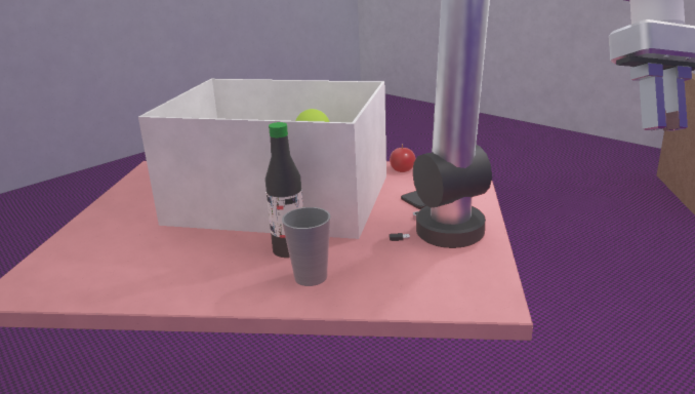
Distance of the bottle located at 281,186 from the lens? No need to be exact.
0.96 m
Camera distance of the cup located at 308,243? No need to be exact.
0.89 m
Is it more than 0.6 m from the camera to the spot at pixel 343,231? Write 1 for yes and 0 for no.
1
